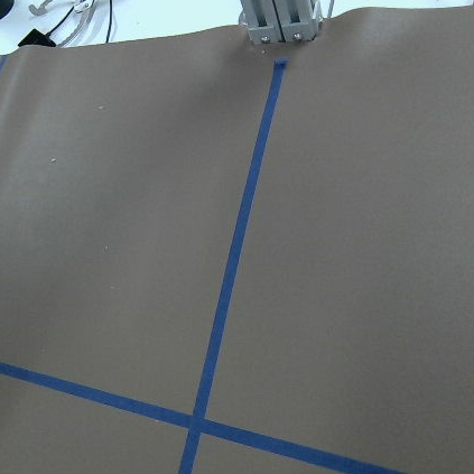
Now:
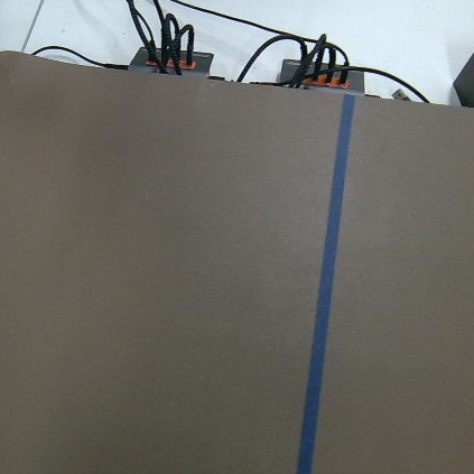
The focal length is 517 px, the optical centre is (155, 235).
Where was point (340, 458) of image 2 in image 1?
out of view
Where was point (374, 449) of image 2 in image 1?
out of view
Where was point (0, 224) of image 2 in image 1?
[391, 182]
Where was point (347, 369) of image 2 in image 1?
out of view
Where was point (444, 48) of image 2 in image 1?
out of view
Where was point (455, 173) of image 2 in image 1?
out of view
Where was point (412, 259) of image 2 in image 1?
out of view
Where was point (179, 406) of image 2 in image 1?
out of view
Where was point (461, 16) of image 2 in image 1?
out of view
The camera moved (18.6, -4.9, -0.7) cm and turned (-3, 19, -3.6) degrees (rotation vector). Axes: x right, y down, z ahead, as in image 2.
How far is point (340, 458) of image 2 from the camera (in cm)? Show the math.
In image 1: out of view, so can't triangulate
Depth by eye ~ 36.5 cm
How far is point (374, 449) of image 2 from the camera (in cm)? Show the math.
In image 1: out of view, so can't triangulate
Depth by eye ~ 36.5 cm
